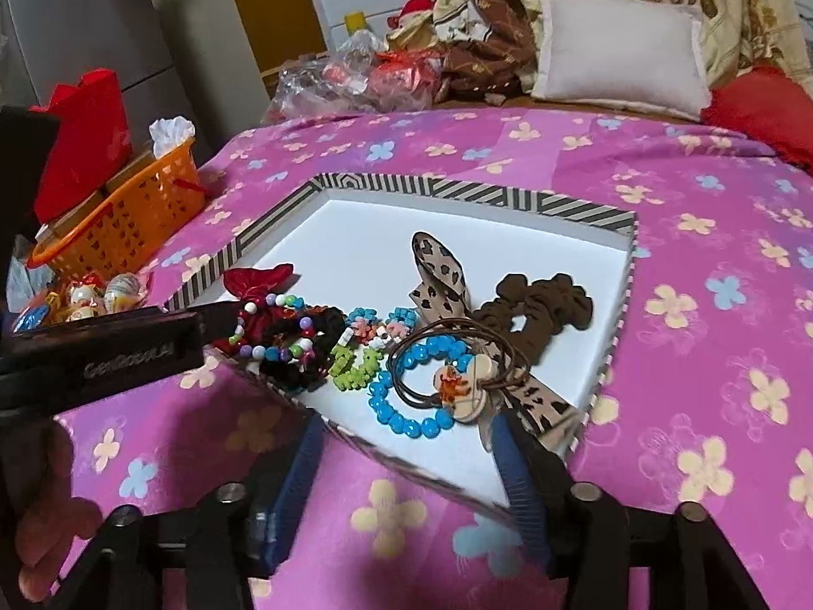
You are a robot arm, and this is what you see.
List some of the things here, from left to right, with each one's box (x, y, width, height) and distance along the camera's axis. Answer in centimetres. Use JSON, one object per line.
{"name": "orange plastic basket", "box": [27, 139, 178, 142], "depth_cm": 45.0}
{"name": "white shallow box", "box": [167, 174, 469, 343], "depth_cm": 35.7}
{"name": "colorful bead bracelet", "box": [230, 316, 86, 49], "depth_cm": 24.7}
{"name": "colorful bead bracelet", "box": [329, 344, 54, 47], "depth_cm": 23.2}
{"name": "colorful bead bracelet", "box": [368, 335, 105, 104], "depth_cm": 21.4}
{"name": "brown cord bracelet", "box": [386, 317, 144, 92], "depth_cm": 19.2}
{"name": "leopard print hair tie", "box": [409, 232, 183, 219], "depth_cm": 22.3}
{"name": "brown scrunchie", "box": [472, 273, 121, 92], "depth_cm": 20.6}

